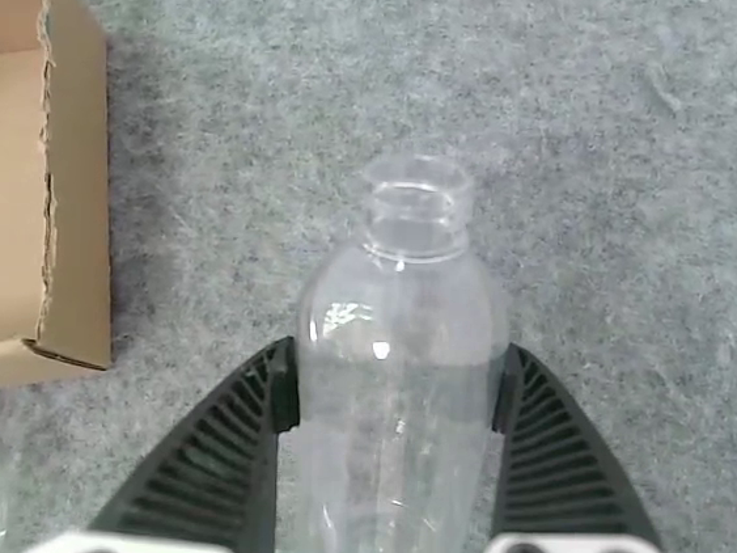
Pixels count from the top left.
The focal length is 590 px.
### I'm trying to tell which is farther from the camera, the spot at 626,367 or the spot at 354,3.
the spot at 354,3

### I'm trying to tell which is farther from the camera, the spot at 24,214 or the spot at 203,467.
the spot at 24,214

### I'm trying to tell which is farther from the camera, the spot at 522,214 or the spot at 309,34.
the spot at 309,34

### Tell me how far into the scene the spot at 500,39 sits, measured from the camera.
approx. 27.8 centimetres

